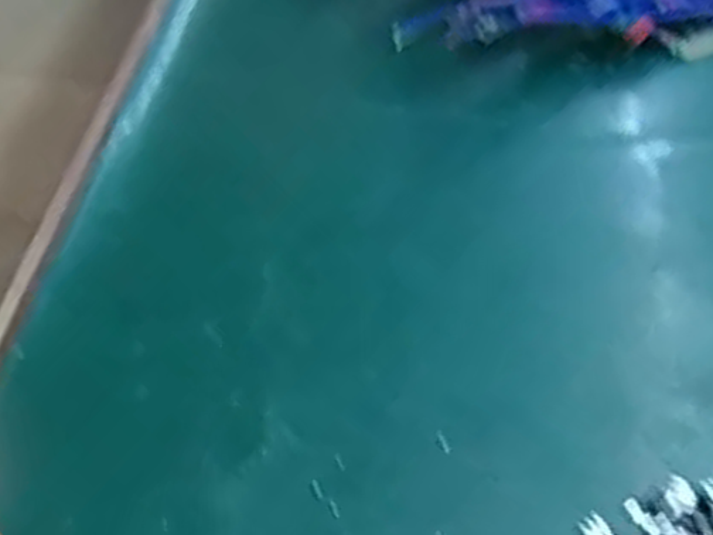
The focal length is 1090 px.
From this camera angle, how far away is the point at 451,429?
289 mm

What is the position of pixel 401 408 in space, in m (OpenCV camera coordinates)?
(0.011, 0.038, 0.292)

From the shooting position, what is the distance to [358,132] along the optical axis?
0.39 m

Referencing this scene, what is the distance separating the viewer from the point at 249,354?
29.7 centimetres

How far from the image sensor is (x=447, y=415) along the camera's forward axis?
0.29m

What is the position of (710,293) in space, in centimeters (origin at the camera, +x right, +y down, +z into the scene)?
(10.2, 0.9, 34.1)

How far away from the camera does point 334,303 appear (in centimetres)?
31.9

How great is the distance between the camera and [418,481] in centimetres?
27.6

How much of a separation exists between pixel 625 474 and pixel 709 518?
0.02 meters

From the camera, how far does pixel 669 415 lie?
0.986ft

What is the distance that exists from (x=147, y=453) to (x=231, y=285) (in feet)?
0.23

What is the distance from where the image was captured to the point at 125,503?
25.1 centimetres

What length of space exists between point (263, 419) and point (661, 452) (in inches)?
4.00

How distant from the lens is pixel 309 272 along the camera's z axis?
1.074ft

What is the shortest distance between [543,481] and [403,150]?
0.14 m

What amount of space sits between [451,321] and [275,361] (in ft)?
0.18

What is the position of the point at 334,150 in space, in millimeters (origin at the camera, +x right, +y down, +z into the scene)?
(-9, -39, 378)
